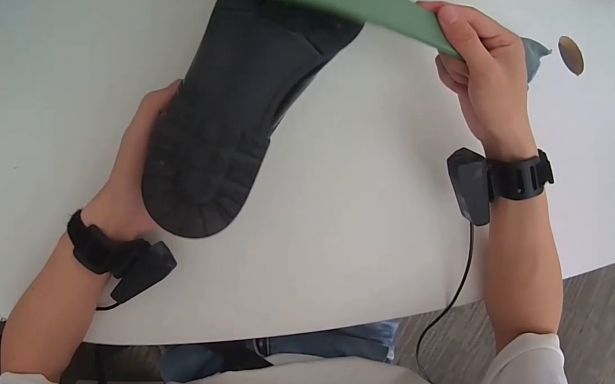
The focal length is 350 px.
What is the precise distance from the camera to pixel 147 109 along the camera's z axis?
228 mm

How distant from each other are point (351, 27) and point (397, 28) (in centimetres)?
3.7

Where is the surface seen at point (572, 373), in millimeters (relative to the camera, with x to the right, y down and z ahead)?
(1437, 924, 1261)

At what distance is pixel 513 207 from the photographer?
27.8 cm

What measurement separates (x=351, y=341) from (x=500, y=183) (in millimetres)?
285

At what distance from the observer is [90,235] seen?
0.776 ft

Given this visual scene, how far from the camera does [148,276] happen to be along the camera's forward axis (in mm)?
274

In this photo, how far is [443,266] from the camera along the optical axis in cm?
34.7

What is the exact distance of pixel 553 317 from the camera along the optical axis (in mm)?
277

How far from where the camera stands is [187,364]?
375 mm

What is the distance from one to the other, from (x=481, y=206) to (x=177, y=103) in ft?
0.851

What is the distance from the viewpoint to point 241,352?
0.377 meters

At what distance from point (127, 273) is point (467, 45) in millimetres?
327

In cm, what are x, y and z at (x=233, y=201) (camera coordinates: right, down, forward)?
(-4.6, 0.5, 21.6)

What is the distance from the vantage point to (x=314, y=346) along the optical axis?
0.407 metres

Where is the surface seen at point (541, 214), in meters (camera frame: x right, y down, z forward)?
(0.219, 0.015, 0.271)
